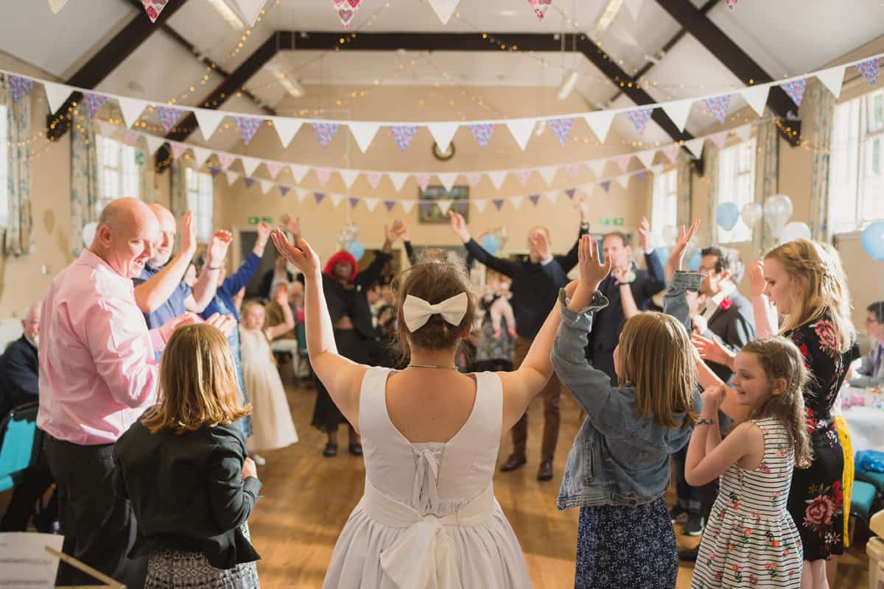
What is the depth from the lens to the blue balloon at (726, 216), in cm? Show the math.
Opposite edges: (728, 201), (728, 231)
Real size parallel to the image plane ≈ 32.2 cm
Apparent size = 231 − 201 = 30 px
Focal length ≈ 670 px
Depth = focal length × real size ÷ apparent size = 670 × 32.2 ÷ 30 = 719.1 cm
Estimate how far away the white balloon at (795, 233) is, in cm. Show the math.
Opposite edges: (779, 236), (811, 232)
Real size parallel to the image plane ≈ 26.4 cm
Apparent size = √((811 − 779)² + (236 − 232)²) = 32 px
Depth = focal length × real size ÷ apparent size = 670 × 26.4 ÷ 32 = 552.8 cm
